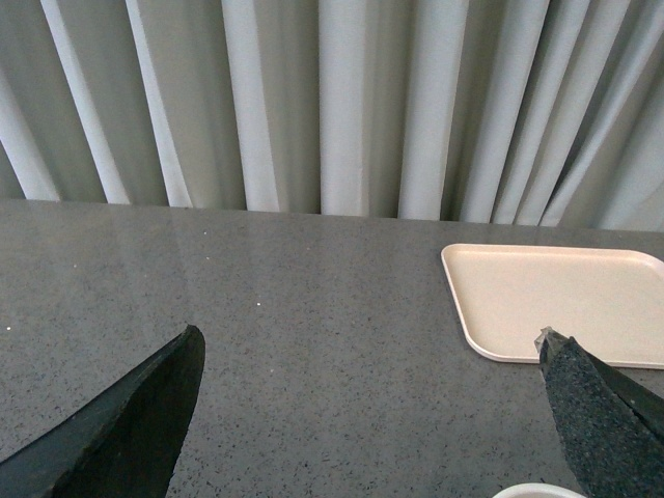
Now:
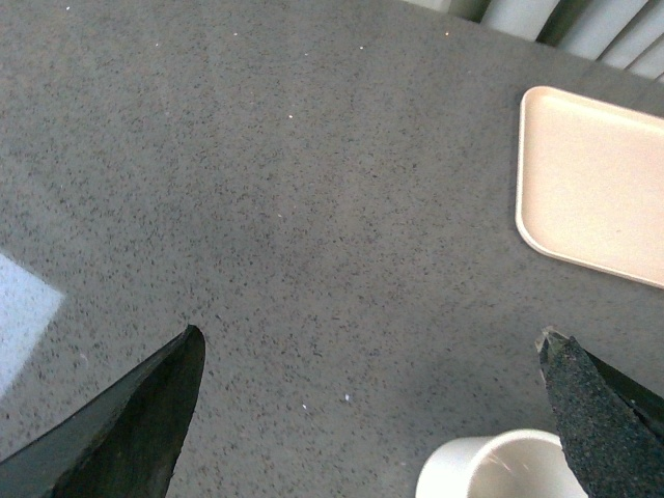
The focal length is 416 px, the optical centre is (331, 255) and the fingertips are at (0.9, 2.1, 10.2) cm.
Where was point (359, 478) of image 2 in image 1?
out of view
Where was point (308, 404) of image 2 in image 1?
out of view
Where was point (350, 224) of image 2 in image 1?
[323, 374]
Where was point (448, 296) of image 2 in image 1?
[428, 416]
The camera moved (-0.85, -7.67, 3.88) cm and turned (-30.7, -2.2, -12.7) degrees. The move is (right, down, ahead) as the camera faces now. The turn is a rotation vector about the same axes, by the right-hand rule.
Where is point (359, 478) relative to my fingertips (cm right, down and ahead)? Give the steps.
In image 1: out of view, so can't triangulate
Depth by eye ≈ 27.6 cm
Right of the camera ≈ 1.9 cm
Down from the camera ≈ 15.0 cm
From the fingertips = (right, down, depth) - fingertips = (1.9, 15.0, 27.6) - (0.9, 2.1, 10.2) = (1.0, 12.9, 17.4) cm
Would the fingertips close on that exact spot? no
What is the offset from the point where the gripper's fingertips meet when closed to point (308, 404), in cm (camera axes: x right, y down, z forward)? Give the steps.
In image 1: out of view, so can't triangulate
Depth by eye ≈ 29.0 cm
Right of the camera = (x - centre x) × depth / focal length = (308 - 331) × 29.0 / 416 = -1.6 cm
Down from the camera = (y - centre y) × depth / focal length = (404 - 255) × 29.0 / 416 = 10.4 cm
From the fingertips = (right, down, depth) - fingertips = (-1.6, 10.4, 29.0) - (0.9, 2.1, 10.2) = (-2.5, 8.3, 18.8) cm
Would the fingertips close on that exact spot? no
